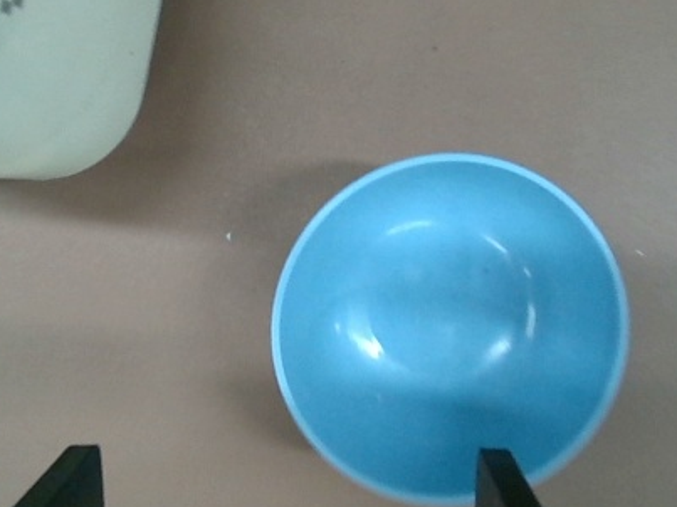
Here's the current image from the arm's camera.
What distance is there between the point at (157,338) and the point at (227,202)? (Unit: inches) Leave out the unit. 2.8
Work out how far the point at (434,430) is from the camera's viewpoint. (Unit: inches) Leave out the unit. 11.0
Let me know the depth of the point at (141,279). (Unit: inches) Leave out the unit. 11.5
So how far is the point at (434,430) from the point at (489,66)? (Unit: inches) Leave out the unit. 6.4
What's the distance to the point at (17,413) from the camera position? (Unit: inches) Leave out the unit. 11.7
